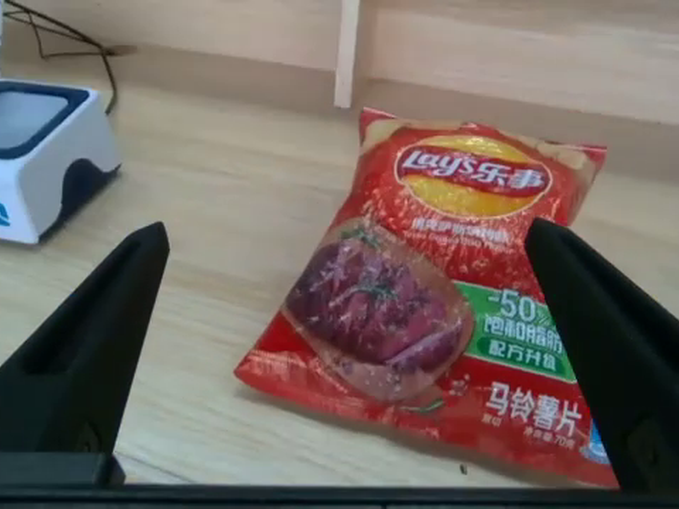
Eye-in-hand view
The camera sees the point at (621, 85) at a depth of 44.0 centimetres.
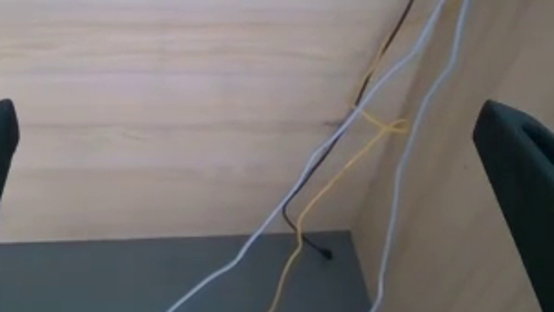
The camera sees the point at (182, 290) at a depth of 109.1 centimetres.
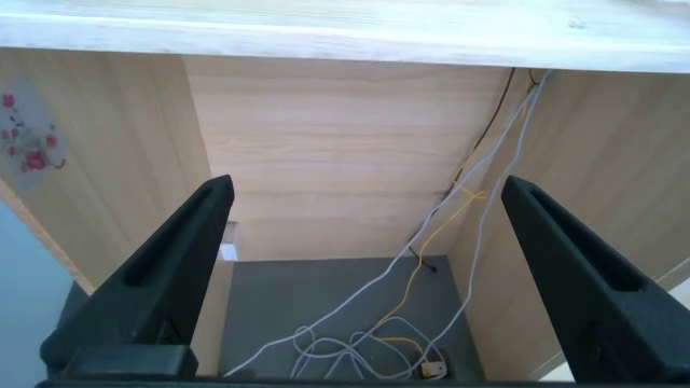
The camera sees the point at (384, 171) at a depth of 90.0 centimetres.
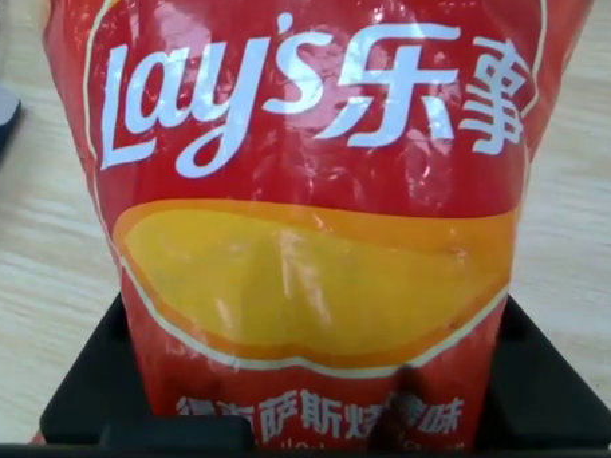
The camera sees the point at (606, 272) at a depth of 20.9 centimetres.
